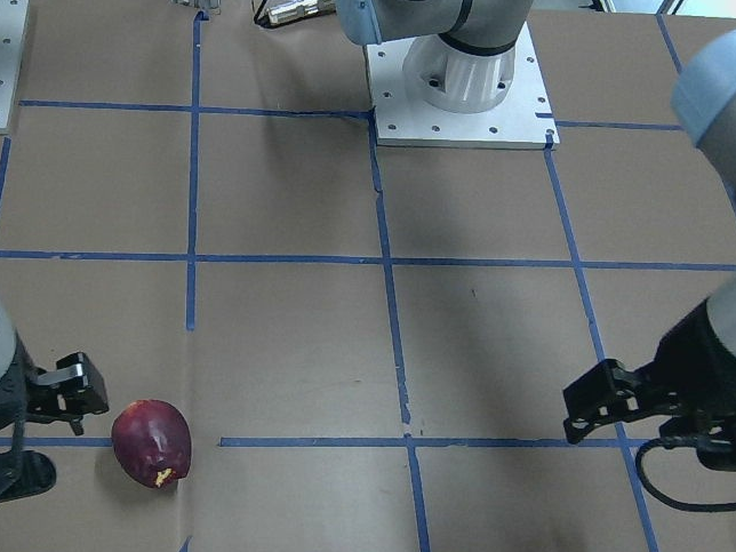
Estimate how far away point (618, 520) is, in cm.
83.2
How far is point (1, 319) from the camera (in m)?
0.453
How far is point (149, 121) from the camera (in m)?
1.080
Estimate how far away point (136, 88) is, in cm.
110.2
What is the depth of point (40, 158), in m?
1.037
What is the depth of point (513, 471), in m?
0.856
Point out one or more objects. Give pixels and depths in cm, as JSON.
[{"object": "silver metal cylinder", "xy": [305, 5], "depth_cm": 117.3}]
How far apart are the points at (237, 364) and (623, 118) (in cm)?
67.3
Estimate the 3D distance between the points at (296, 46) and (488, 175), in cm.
33.6
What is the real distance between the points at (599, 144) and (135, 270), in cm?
65.7
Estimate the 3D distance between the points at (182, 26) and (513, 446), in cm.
74.8
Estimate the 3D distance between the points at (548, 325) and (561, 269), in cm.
8.8
